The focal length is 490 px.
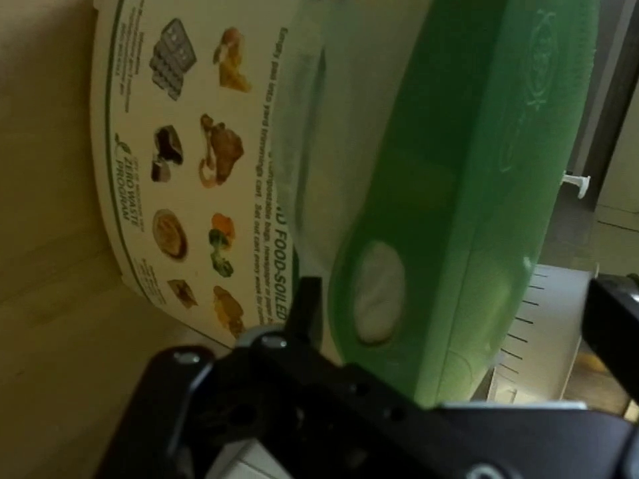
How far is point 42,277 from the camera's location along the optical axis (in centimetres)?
27.6

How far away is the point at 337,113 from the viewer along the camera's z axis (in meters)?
0.173

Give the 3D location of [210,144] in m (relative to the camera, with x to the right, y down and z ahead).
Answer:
(-0.048, -0.042, 0.220)

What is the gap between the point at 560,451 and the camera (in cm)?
8.2

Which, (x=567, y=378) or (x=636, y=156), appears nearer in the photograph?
(x=567, y=378)

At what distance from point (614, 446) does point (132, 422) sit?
0.086 m

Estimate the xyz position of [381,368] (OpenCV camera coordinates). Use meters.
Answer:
(0.024, 0.049, 0.183)

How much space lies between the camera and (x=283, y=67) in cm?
19.2

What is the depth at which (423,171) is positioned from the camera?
0.154 meters

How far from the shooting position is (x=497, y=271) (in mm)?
204

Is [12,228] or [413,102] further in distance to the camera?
[12,228]

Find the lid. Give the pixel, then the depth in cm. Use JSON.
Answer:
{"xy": [474, 199], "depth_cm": 16.0}

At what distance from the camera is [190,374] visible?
0.104 metres

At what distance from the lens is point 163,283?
0.925ft

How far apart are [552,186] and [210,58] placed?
0.171 m

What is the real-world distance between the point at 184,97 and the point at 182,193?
4.4cm

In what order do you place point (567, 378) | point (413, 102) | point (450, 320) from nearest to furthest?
point (413, 102), point (450, 320), point (567, 378)

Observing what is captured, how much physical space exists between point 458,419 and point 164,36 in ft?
0.685
